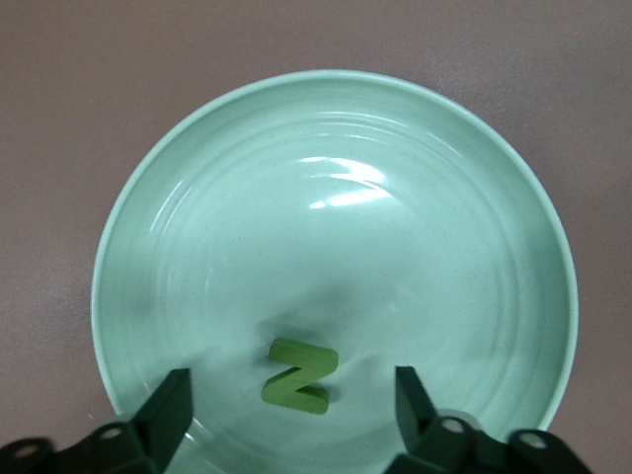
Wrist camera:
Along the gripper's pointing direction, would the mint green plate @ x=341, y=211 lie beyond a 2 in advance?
No.

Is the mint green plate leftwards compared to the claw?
No.

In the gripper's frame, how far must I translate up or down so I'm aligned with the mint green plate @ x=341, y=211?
2.8 in up.

